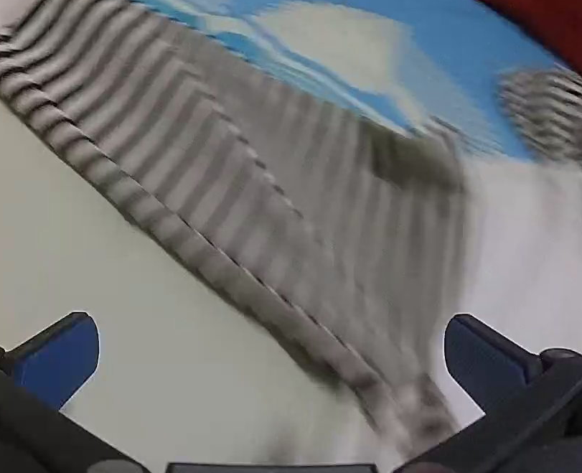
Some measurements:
Can you tell me which is farther away, point (133, 359) or point (224, 194)?
Point (224, 194).
Can you tell me which is farther away, point (321, 151) or point (298, 75)?
Point (298, 75).
Let me know the depth of point (262, 82). No need to be exact.
34 cm.
distance camera point (202, 21)
No need to be exact.
36 cm.
how far apart point (442, 180) and point (224, 194)
No need to be exact.
14 cm.
Estimate the true distance between point (298, 75) and point (262, 82). No need to be exact.
4 cm.
Let me know the depth of point (442, 180). No need to be exact.
32 cm.
